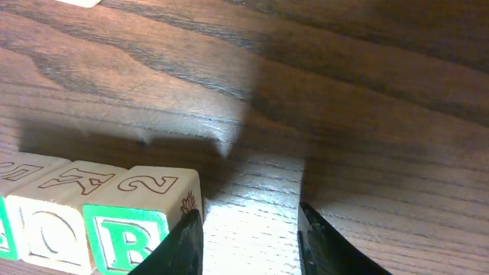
Relative to the gripper's current aim, how far over and up or down is the cube seen at <133, 212>?
Options: 1.3 inches to the right and 0.7 inches up | 1.3 inches to the left and 0.7 inches up

1.3 inches to the left and 0.7 inches up

In this wrist-cam shot, is the green block seen at <126, 230> right of the fingers?
Options: No | Yes

No

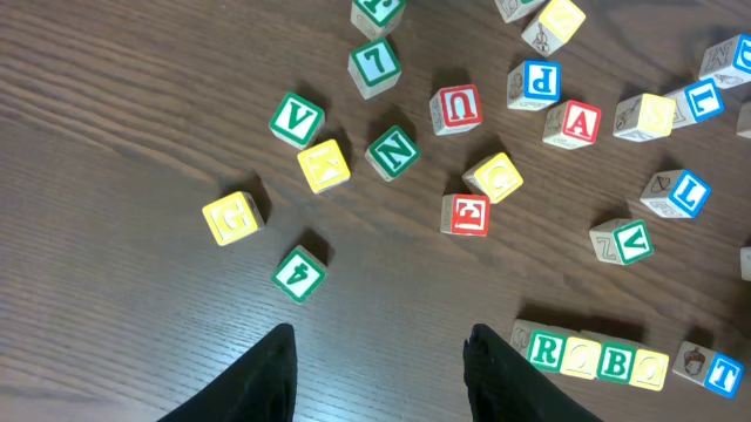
In this wrist-cam shot, is the pale yellow-faced cube seen at <322, 158> right of the fingers?
Options: No | Yes

No

